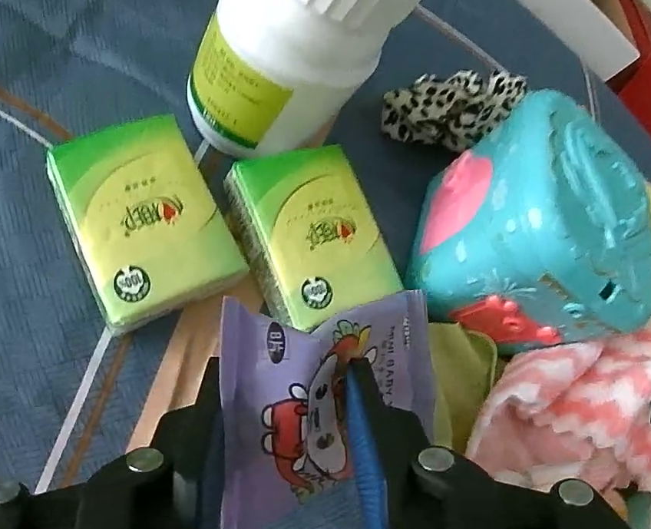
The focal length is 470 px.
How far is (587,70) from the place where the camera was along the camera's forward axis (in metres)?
0.385

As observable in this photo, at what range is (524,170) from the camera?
0.452 ft

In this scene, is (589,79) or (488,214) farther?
(589,79)

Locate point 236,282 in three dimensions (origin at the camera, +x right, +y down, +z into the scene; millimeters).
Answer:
(-31, 7, 163)

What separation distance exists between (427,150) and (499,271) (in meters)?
0.101

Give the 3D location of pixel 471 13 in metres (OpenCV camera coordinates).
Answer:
(0.113, -0.185, 0.305)

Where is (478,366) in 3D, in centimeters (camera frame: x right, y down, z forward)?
(6.6, 4.3, 19.2)

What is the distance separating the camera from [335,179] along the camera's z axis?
0.172 metres

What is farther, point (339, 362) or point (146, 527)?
point (339, 362)

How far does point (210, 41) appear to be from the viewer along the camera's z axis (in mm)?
143

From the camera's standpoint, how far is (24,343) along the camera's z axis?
12.6 centimetres

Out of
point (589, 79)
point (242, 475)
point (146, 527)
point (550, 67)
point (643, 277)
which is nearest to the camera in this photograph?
point (146, 527)

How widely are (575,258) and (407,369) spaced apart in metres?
0.064

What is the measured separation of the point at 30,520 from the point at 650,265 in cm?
20.0

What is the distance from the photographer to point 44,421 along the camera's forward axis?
0.399ft

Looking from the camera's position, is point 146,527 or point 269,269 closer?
point 146,527

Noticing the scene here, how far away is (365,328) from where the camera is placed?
13.9cm

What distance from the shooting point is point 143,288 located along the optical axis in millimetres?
128

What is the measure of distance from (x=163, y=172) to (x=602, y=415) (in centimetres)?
17.4

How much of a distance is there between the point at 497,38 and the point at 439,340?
0.247 meters

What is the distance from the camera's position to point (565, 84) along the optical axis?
0.340m

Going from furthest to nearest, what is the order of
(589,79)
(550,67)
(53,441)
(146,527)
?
(589,79), (550,67), (53,441), (146,527)

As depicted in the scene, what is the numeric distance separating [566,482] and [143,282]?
0.117 m
